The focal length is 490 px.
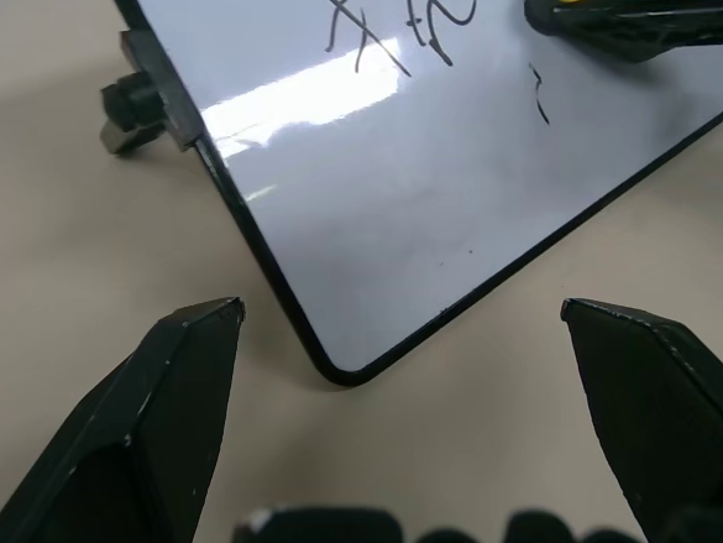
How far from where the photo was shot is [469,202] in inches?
7.00

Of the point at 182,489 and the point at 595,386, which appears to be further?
the point at 595,386

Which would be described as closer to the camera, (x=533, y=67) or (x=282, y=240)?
(x=282, y=240)

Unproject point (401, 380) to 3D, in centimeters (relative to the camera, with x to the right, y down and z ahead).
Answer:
(1.3, 3.7, 16.5)

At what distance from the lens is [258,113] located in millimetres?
145

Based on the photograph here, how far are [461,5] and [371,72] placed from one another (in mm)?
49

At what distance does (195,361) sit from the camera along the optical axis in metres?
0.077

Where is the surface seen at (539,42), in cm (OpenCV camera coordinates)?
(7.2, -9.2, 19.4)

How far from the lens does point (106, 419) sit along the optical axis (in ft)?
0.199

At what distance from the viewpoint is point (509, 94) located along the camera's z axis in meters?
0.187

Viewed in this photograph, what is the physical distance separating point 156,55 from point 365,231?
0.256 feet

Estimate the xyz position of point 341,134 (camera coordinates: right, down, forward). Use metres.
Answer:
(-0.006, -0.044, 0.157)

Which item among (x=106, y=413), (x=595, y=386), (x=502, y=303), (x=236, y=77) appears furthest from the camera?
(x=502, y=303)

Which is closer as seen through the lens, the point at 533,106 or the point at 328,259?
the point at 328,259

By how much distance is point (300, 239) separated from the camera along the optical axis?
150 millimetres

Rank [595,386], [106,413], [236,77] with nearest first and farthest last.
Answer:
[106,413], [595,386], [236,77]

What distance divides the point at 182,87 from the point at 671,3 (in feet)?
0.554

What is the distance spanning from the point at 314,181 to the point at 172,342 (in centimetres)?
9.0

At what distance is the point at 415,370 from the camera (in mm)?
167

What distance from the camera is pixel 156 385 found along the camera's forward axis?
0.213ft

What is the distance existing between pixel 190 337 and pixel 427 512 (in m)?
0.098

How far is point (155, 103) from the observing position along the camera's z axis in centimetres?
12.9

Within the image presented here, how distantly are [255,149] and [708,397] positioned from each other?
12.4 centimetres
